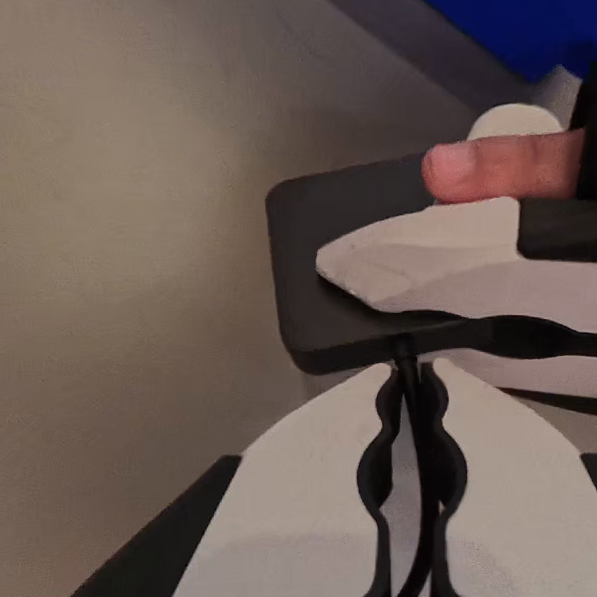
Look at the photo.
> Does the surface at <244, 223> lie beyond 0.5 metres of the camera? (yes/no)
no
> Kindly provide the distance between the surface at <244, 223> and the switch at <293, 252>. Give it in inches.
4.6 inches
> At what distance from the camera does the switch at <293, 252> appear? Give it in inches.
6.2 inches
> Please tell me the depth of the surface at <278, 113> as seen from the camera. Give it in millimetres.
283 millimetres
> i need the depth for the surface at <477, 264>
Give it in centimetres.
11.5 centimetres
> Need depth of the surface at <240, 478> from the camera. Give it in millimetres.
90 millimetres
